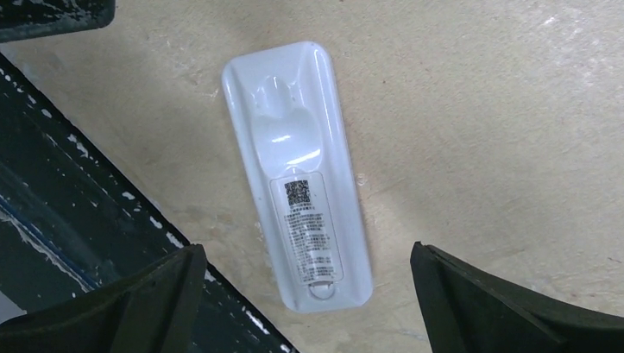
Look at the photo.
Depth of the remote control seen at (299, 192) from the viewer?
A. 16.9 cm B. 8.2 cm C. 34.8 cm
A
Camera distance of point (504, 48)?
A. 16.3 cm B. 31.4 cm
A
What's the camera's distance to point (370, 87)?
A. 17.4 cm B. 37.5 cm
A
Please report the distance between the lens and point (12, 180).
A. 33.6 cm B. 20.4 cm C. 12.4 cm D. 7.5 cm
B
